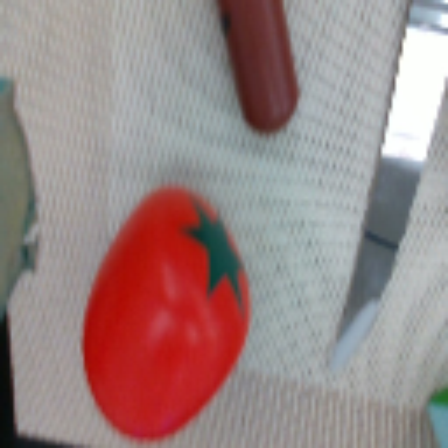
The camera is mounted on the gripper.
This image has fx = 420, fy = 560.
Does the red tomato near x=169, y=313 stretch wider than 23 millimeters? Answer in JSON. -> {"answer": true}
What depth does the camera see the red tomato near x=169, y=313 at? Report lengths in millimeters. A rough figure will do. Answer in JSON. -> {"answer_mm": 127}
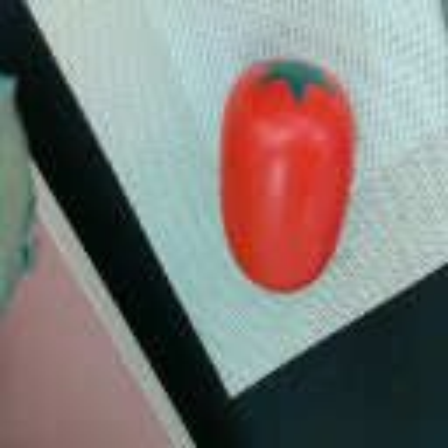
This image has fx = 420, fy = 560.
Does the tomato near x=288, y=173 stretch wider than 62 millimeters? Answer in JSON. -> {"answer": false}
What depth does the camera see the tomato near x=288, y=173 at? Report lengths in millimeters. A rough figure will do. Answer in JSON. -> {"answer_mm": 132}
